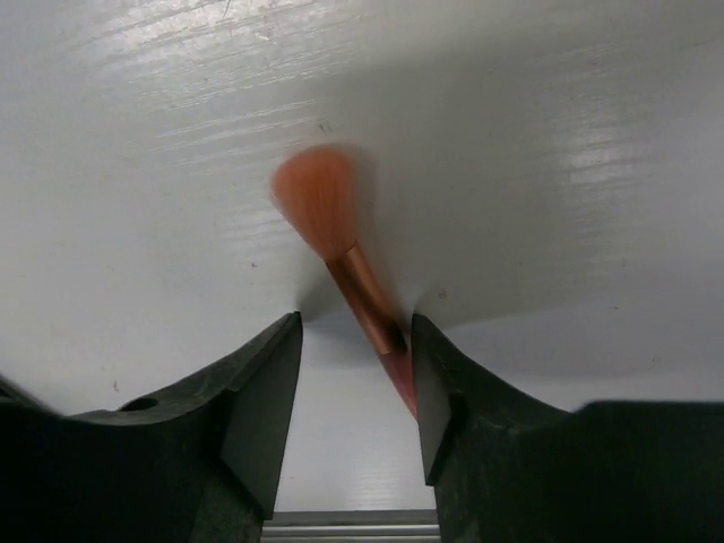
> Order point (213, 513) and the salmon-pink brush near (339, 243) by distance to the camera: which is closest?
That would be point (213, 513).
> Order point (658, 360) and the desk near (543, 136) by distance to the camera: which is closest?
That would be the desk near (543, 136).
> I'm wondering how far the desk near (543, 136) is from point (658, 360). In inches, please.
That's roughly 3.6 inches.
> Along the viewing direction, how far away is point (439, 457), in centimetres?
Close to 7.5 centimetres.
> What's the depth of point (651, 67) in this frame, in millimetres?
That's 97 millimetres.
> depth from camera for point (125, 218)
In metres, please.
That's 0.135 metres.
